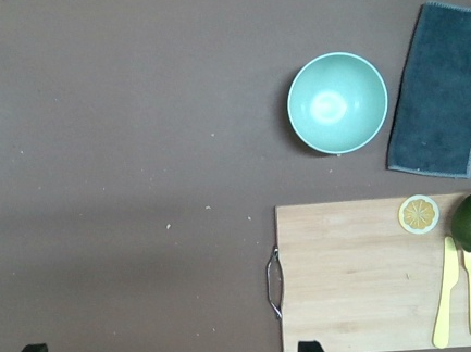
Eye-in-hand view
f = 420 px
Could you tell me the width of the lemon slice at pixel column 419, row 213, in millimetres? 58 millimetres
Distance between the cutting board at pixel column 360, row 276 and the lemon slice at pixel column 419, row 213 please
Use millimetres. 125 millimetres
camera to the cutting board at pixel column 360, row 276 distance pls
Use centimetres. 62.7 centimetres
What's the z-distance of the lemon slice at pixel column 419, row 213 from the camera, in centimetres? 61.2 centimetres
